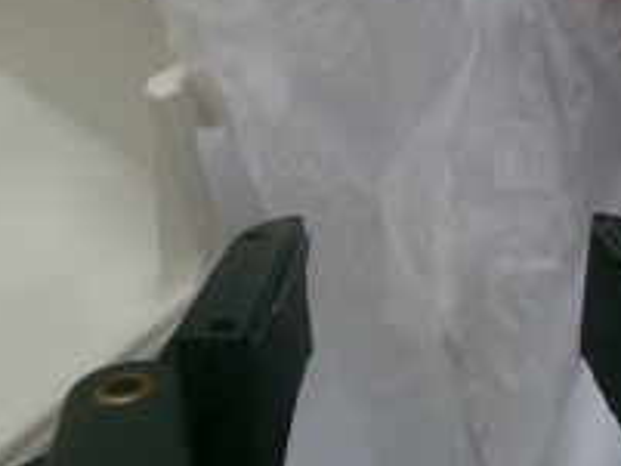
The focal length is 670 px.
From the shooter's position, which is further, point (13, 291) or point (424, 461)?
point (13, 291)

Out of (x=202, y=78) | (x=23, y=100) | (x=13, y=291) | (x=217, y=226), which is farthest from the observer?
(x=23, y=100)

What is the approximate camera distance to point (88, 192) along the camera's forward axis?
24.9 centimetres

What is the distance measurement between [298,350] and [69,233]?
0.542ft

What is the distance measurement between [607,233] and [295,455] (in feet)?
0.41

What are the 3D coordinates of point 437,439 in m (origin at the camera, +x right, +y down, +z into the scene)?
(0.035, 0.057, 0.184)

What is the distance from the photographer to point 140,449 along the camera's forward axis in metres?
0.06

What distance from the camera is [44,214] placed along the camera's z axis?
0.24 m

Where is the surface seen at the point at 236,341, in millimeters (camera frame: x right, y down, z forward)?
(-8, 12, 73)

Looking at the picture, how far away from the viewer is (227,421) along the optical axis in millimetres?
75

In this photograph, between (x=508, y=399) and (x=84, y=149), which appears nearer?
(x=508, y=399)

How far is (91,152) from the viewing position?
0.858ft

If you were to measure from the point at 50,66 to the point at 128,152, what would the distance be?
4.4 centimetres

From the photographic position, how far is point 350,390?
0.20 m

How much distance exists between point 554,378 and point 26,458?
146 mm

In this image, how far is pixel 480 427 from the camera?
0.614ft

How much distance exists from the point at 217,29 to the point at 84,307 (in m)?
0.10

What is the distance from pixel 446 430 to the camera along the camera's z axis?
0.18 metres

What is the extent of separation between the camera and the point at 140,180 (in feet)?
0.83

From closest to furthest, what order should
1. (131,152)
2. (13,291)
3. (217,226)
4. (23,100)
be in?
(217,226), (13,291), (131,152), (23,100)

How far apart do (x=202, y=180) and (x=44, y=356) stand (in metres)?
0.08

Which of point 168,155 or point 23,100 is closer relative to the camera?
point 168,155

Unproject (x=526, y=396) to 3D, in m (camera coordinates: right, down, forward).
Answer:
(0.065, 0.049, 0.195)
